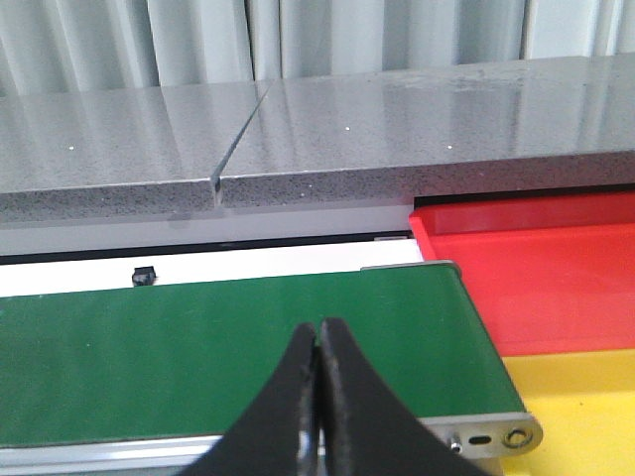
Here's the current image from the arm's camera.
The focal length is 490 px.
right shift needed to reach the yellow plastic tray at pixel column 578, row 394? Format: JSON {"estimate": true}
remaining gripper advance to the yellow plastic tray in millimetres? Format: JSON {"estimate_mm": 185}
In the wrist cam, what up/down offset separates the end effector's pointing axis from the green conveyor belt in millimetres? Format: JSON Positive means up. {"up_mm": -122}
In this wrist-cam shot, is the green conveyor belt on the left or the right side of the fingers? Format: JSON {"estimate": "left"}
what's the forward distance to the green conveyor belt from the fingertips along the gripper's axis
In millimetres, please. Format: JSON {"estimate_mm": 168}
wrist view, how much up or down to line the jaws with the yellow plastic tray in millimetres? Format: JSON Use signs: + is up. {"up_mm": -160}
